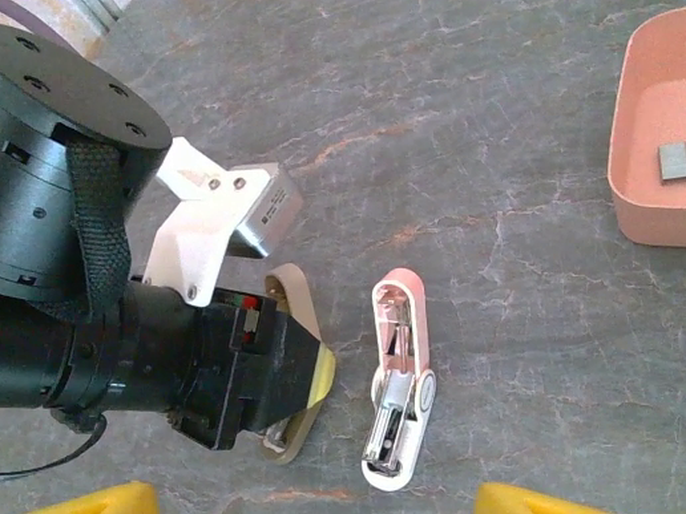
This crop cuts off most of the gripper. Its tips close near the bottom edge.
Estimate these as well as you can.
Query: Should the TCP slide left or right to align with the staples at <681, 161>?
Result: Right.
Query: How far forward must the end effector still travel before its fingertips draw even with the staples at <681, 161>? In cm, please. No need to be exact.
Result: ~22 cm.
